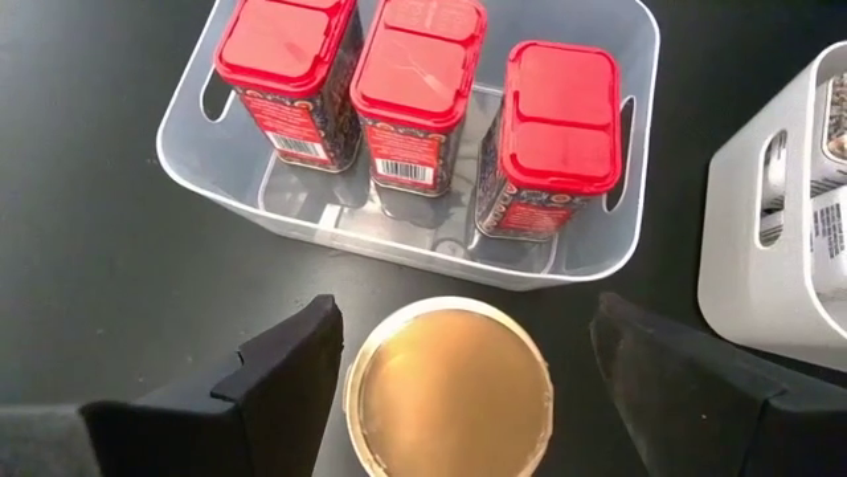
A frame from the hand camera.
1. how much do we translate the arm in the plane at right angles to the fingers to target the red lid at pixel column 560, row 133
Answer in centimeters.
4.2 centimetres to the right, 3.8 centimetres up
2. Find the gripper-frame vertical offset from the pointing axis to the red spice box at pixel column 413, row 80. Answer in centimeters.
5.8 centimetres up
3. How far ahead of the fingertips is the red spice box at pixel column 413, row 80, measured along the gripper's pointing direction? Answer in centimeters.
9.0 centimetres
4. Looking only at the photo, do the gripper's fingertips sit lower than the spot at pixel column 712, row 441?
no
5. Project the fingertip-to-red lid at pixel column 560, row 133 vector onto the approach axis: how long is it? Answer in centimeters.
7.8 centimetres
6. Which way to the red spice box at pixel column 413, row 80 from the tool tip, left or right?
left
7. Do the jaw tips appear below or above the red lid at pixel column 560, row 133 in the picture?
below
